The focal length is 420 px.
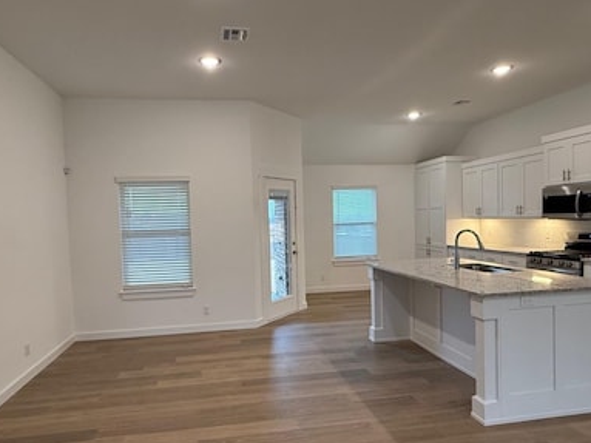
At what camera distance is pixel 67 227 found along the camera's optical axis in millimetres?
4926

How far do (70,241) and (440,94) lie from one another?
16.2ft

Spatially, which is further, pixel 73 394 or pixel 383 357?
pixel 383 357

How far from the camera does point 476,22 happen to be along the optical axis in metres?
3.47

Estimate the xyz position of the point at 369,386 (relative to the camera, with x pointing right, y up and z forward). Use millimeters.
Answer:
(610, -1381, 3532)

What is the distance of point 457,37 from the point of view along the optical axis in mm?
3767

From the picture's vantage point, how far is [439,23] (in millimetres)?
3473

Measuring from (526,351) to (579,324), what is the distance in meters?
0.43

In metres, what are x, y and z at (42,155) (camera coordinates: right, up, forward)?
(-2.64, 0.69, 4.31)

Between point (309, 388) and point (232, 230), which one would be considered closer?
point (309, 388)

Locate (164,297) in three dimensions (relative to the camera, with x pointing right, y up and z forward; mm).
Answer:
(-1658, -956, 5231)

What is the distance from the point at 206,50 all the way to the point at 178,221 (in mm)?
2240

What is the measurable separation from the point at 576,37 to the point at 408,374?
10.8ft

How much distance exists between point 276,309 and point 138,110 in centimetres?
319

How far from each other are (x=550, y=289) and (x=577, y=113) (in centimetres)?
362

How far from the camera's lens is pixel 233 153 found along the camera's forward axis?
5403 mm

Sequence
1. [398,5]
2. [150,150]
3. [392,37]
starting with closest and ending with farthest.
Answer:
[398,5], [392,37], [150,150]

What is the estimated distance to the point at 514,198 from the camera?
6209 mm

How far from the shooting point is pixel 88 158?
5022mm

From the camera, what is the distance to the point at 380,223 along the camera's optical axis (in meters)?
8.35

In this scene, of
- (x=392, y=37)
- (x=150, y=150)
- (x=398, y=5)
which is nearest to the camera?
(x=398, y=5)

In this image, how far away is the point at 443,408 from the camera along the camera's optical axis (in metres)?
3.13

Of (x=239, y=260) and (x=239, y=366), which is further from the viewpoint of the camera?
(x=239, y=260)
